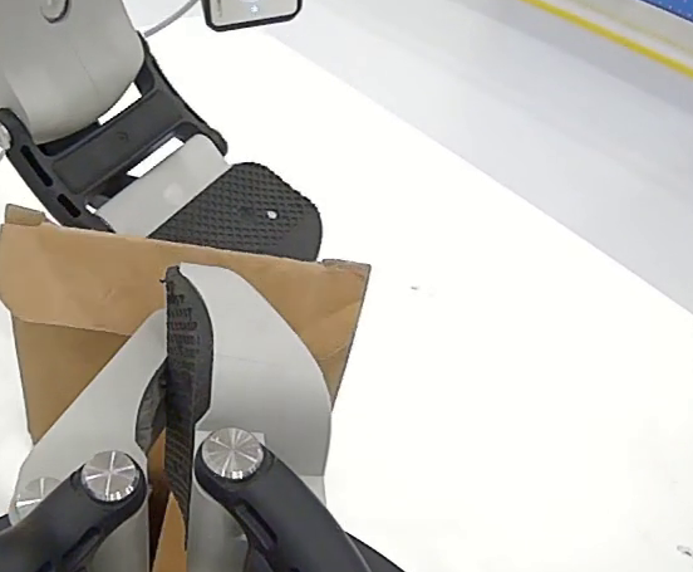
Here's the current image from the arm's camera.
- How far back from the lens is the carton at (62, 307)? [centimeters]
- 12.0 centimeters
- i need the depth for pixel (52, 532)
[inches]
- 2.7 inches
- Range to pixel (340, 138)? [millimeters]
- 468 millimeters
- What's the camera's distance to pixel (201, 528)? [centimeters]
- 8.1 centimeters
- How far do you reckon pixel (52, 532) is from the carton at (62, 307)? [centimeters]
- 6.3 centimeters
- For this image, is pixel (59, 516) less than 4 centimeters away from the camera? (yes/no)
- no
